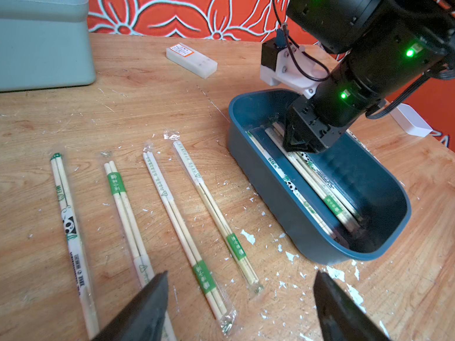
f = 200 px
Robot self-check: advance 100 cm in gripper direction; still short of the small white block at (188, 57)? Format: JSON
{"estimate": false}
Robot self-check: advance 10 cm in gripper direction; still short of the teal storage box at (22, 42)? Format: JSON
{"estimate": true}
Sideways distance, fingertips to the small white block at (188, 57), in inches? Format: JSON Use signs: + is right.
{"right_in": -4.0}
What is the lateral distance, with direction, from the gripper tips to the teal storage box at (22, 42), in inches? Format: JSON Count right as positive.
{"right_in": -9.8}
